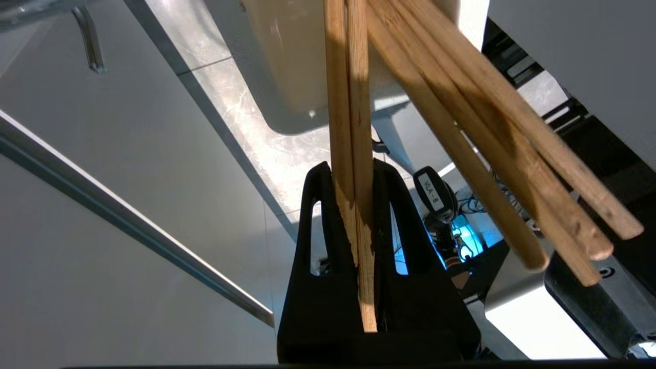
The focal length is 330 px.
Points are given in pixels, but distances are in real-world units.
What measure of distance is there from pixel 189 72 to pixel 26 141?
1.537ft

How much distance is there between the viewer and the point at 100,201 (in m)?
0.351

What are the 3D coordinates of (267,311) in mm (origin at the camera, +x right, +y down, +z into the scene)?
(-129, 261, 704)

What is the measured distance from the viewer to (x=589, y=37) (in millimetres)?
122

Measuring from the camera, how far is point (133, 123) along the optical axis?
463 millimetres

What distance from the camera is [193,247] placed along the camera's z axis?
50.5 centimetres

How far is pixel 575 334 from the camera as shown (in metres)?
0.265

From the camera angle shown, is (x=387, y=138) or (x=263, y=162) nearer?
(x=387, y=138)

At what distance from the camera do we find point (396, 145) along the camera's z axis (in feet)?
2.197

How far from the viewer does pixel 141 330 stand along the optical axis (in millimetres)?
354

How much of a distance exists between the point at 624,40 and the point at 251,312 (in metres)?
0.635

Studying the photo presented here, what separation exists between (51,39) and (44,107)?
9.8cm

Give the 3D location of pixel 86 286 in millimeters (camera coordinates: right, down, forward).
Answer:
(-225, 91, 308)

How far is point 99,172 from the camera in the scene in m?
0.362

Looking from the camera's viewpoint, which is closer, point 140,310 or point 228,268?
point 140,310

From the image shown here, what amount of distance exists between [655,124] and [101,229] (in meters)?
0.421

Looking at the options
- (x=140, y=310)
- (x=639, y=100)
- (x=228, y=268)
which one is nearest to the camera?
(x=639, y=100)
